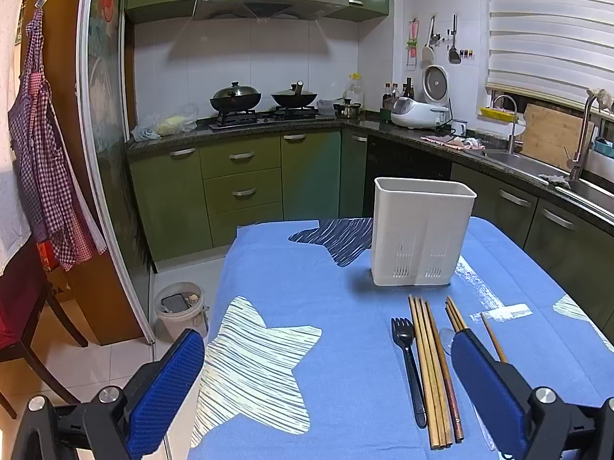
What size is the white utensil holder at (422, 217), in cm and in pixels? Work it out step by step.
Physical size ≈ 16.6 cm
Edges: (420, 285), (426, 180)
Size in pixels = sqrt((426 - 420)^2 + (285 - 180)^2) = 105 px
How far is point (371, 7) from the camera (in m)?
1.563
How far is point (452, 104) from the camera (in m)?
1.565
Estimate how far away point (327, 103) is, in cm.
205.9
